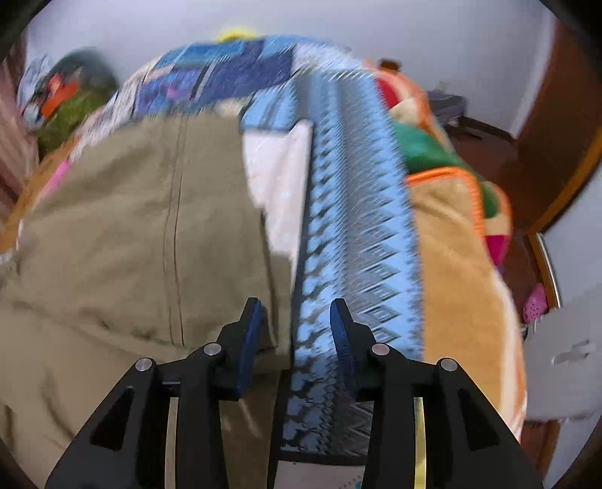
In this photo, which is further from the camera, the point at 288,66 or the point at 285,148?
the point at 288,66

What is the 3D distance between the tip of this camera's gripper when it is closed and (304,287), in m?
0.032

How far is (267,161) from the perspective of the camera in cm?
21.7

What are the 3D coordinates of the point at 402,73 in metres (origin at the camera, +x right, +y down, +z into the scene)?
(0.672, -1.090, 1.008)

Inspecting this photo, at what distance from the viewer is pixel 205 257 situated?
0.153m

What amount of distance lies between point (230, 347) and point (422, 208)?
18.1cm

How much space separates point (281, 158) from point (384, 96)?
17.2 cm

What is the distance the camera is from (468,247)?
160 millimetres

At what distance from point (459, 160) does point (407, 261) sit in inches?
6.03

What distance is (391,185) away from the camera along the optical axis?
184 mm

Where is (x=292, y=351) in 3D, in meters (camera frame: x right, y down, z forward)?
(-0.001, 0.064, 0.137)

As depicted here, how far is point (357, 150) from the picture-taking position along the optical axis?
0.674ft

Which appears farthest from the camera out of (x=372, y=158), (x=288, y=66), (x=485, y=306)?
(x=288, y=66)

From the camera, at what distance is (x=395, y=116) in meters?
0.218

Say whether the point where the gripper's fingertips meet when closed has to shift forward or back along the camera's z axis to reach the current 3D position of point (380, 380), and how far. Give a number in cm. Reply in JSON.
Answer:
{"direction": "back", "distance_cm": 6.4}

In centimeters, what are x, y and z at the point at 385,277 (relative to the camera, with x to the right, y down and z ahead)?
(6.3, 1.9, 15.1)

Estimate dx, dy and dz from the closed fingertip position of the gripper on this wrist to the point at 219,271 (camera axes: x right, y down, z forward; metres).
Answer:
(-0.051, -0.022, 0.022)

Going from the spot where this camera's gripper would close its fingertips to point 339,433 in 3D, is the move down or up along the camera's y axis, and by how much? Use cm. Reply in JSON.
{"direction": "down", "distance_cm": 7.2}

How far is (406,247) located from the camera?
0.159 metres

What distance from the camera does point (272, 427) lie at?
110mm

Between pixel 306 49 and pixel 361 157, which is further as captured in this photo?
pixel 306 49

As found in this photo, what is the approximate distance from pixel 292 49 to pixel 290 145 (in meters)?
0.312

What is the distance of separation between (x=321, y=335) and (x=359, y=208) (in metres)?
0.102

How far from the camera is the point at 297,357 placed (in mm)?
135

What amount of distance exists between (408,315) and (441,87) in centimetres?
169.1

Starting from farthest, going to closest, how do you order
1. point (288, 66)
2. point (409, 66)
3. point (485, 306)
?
point (409, 66)
point (288, 66)
point (485, 306)
